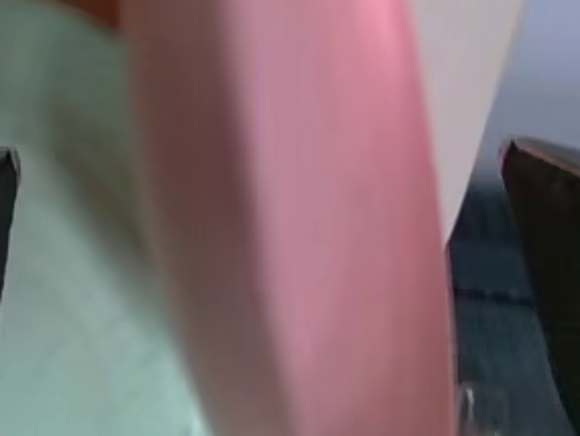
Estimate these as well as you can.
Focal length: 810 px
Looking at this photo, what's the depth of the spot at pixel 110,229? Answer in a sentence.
The spot at pixel 110,229 sits 17.6 cm from the camera.
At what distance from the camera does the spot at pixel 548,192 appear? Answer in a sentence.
Relative to the camera, the spot at pixel 548,192 sits at a depth of 9.7 cm.
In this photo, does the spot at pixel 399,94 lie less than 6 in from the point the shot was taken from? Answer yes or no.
no
